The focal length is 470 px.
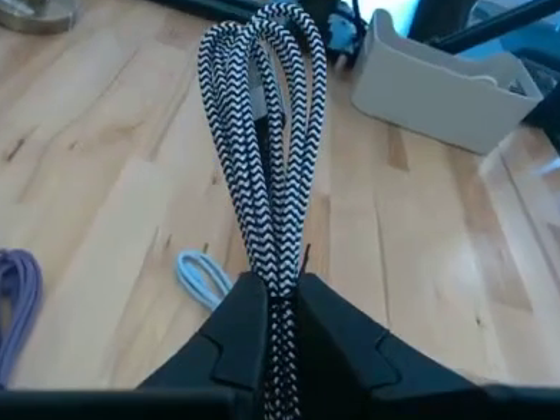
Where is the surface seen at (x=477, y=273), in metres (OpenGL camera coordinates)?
(0.168, -0.054, -0.412)

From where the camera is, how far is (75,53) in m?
0.464

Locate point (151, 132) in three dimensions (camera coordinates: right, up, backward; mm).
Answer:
(-116, 69, -409)

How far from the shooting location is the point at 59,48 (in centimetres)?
46.2

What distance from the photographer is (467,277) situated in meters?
0.402

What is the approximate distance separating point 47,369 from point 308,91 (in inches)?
8.43

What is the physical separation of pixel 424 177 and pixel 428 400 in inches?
18.78

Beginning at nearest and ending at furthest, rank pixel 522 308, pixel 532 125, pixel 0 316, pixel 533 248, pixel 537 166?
pixel 0 316, pixel 522 308, pixel 533 248, pixel 537 166, pixel 532 125

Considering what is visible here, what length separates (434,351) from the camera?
331mm

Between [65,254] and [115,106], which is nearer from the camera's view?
[65,254]

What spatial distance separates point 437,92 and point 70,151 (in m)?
0.387

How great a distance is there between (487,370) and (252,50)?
0.313 metres

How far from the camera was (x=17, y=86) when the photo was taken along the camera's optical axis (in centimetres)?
39.6

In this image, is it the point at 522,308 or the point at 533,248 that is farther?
the point at 533,248

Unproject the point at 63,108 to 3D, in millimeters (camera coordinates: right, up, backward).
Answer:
(-191, 90, -395)

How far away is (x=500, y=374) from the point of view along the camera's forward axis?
33.6cm

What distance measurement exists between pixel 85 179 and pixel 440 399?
34.3cm

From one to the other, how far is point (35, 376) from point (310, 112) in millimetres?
214

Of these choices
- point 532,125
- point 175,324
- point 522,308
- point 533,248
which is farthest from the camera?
point 532,125

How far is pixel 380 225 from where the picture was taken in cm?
41.6

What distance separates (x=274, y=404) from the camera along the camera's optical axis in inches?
3.34

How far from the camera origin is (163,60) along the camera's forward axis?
1.668ft

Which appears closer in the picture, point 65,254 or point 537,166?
point 65,254
